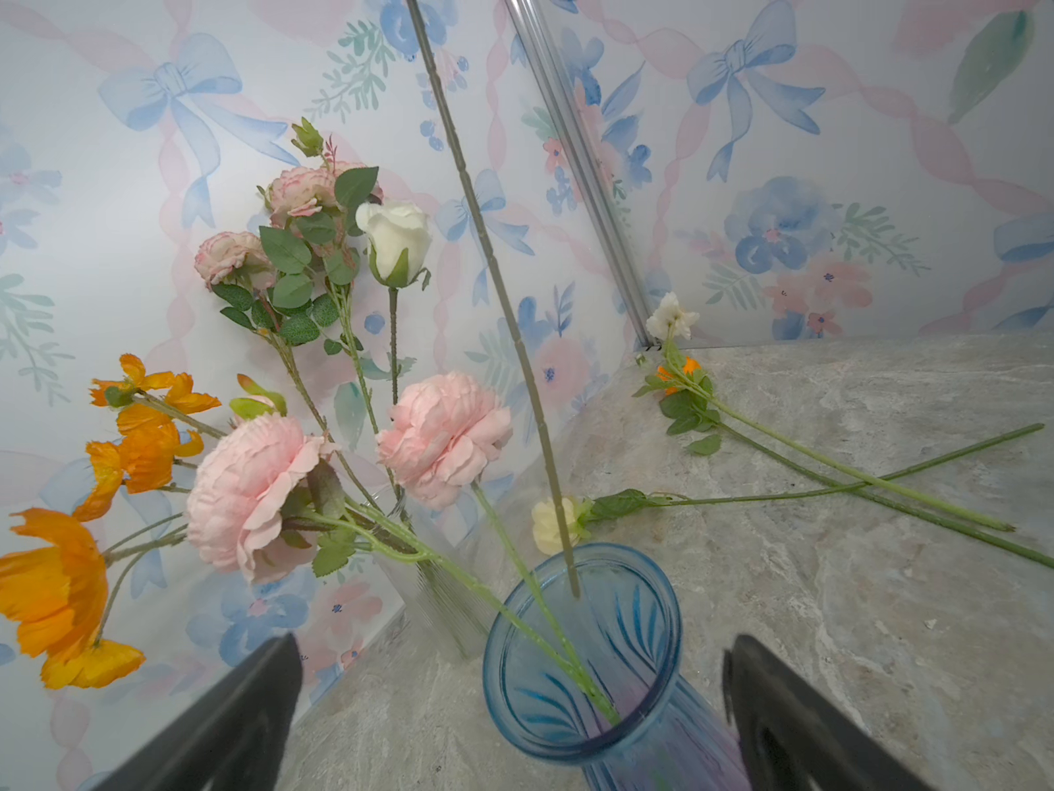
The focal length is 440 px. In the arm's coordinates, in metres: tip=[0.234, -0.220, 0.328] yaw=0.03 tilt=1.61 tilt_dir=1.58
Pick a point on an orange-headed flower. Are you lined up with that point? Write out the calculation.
Orange-headed flower: at (48, 586)
Where the gripper would land, going straight down: below the image
Error right in the image ≈ -0.211 m
Error up in the image ≈ 0.087 m
Image right, in the arm's axes = (cos(yaw), sin(yaw)) = (cos(0.03), sin(0.03)) = (1.000, 0.030)
Image up, in the arm's axes = (-sin(yaw), cos(yaw)) = (-0.030, 1.000)
Move = error right × image right + error up × image up = -0.211 × (1.000, 0.030) + 0.087 × (-0.030, 1.000) = (-0.214, 0.081) m
Target = tip + move = (0.234, -0.220) + (-0.214, 0.081) = (0.020, -0.139) m
Distance to move = √((-0.214)² + 0.081²) = 0.229 m
Lined up (within 0.02 m)? 0.229 ≥ 0.02, so no
